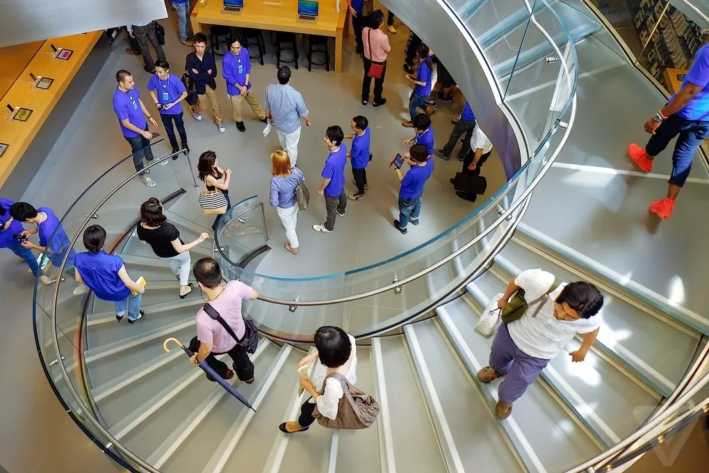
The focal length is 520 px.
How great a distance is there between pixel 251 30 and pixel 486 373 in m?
6.94

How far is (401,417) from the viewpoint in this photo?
4.22 m

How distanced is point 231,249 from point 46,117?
330 cm

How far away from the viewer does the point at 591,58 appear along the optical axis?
6.19m

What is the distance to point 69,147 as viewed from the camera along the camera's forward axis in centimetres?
727

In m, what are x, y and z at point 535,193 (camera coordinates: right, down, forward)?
(1.73, -0.41, 5.01)

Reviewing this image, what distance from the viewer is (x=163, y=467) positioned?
409 cm

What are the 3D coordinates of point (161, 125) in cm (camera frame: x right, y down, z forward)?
(-277, -159, 751)

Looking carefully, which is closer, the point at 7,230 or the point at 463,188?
the point at 7,230

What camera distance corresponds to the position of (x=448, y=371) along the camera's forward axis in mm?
4410

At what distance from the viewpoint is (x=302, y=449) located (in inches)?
162

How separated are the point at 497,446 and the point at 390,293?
1495 mm

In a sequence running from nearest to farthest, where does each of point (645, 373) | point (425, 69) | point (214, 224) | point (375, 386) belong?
point (645, 373), point (375, 386), point (214, 224), point (425, 69)

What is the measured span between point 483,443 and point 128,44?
8267 mm

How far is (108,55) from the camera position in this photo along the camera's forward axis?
8453 millimetres

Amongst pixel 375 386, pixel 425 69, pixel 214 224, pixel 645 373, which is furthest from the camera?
pixel 425 69

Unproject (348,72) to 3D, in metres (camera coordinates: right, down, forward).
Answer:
(-0.10, -2.67, 8.52)

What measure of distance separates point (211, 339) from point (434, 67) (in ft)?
15.9

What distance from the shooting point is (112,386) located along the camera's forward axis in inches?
187

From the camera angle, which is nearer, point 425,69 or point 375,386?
point 375,386

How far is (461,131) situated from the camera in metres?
6.82

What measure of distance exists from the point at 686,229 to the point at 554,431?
7.09 feet
